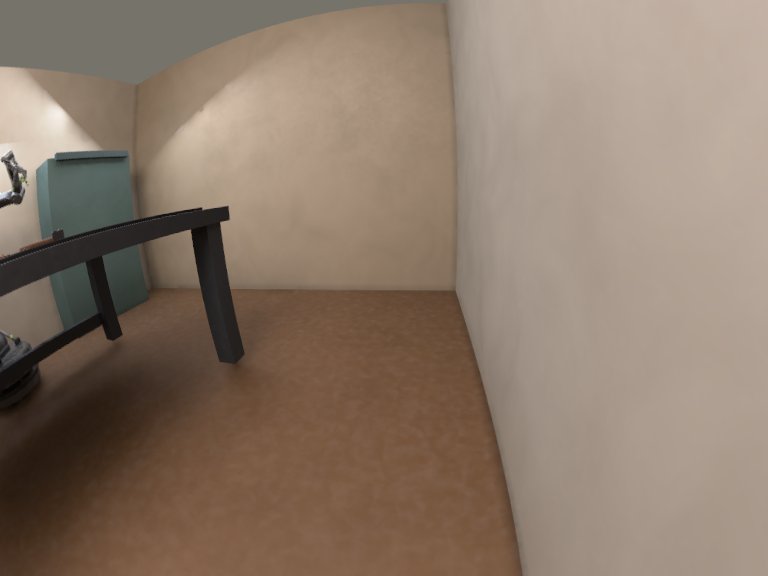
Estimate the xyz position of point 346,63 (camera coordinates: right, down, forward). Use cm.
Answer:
(-28.9, -173.0, 185.3)

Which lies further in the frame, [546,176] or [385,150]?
[385,150]

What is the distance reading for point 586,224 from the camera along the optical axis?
40.2 cm

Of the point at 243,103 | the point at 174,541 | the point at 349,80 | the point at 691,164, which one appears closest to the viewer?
the point at 691,164

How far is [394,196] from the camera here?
2.162 m

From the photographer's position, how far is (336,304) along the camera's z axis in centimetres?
214.7

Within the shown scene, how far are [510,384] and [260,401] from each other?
3.140 feet

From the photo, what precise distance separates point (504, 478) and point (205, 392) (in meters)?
1.244

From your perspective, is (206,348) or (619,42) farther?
(206,348)

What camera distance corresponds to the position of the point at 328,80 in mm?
1914

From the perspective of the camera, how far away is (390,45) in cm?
177.0

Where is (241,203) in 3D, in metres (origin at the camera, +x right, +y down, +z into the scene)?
(-1.224, -0.726, 2.313)

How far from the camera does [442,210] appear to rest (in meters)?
2.153

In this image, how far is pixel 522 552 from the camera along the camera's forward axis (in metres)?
0.463

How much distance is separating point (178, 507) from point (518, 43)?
1606 mm

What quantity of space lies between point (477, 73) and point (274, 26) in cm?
200.5

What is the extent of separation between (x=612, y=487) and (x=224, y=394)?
53.38 inches

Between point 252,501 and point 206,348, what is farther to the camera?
point 206,348

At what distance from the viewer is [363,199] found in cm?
219.6

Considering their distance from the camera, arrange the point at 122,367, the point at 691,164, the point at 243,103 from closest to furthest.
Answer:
the point at 691,164
the point at 122,367
the point at 243,103

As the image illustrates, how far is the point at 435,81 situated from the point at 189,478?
2.633 meters

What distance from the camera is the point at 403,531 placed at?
593 mm

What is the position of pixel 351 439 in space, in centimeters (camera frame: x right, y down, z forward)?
(-11.1, 51.7, 93.2)
